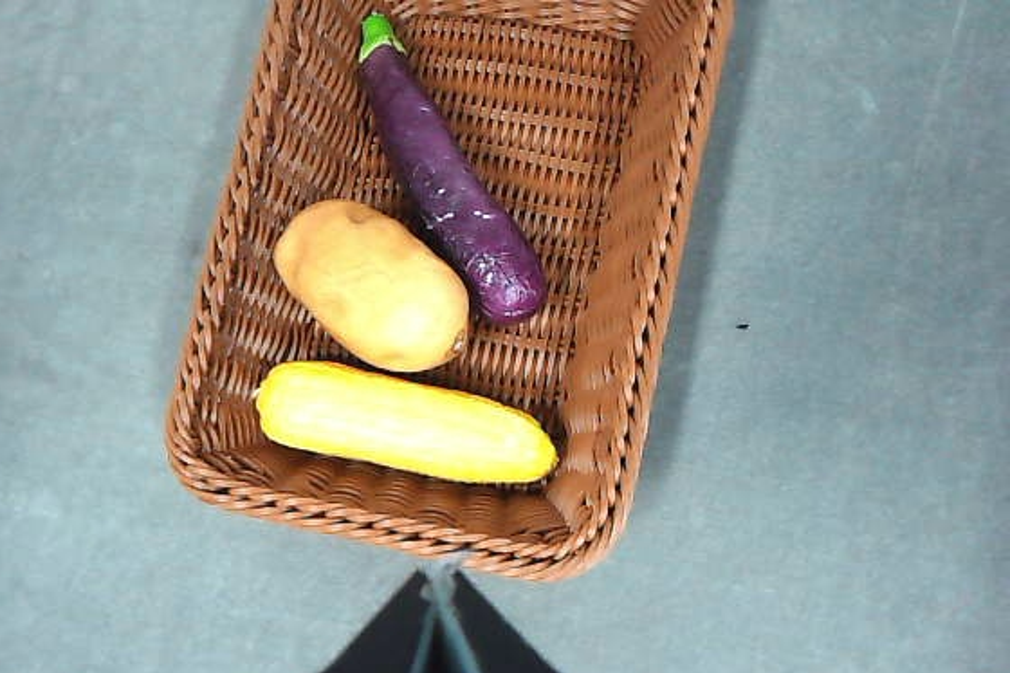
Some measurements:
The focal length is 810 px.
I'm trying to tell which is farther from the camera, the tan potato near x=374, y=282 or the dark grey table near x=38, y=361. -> dark grey table
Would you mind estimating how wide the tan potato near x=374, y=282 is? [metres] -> 0.053
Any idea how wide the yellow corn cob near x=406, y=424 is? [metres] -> 0.038
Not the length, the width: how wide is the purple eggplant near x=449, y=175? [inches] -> 1.2
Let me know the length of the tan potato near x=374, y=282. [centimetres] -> 9.0
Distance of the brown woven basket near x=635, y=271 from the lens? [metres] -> 0.334
